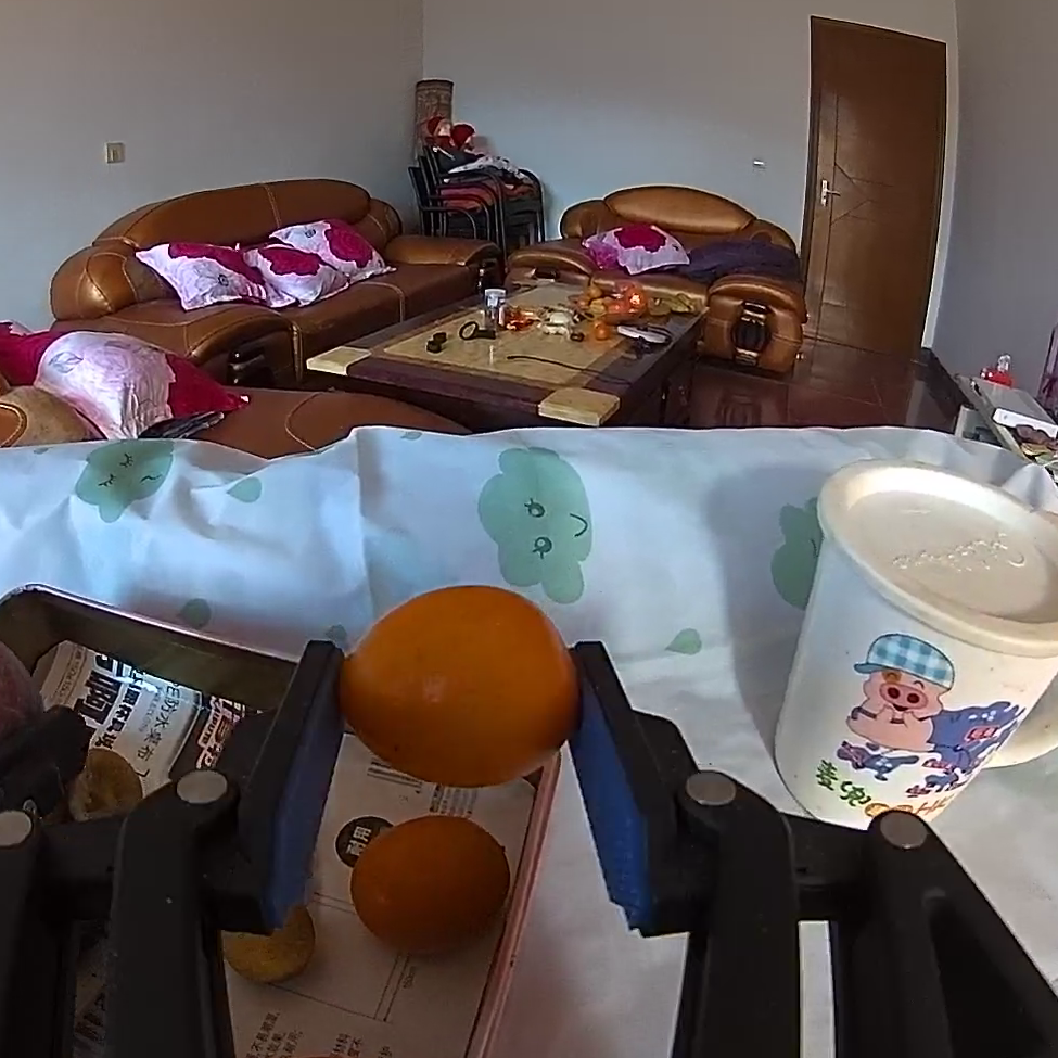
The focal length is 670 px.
Ranking the coffee table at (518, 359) and the orange by distance from the camera, which comes out farther? -> The coffee table.
How much distance separates the camera from the white lidded mug? Roughly is fine. -> 5 inches.
distance the white lidded mug at (942, 652) and the cloud-print tablecloth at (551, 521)
Roughly is fine. -> 6 inches.
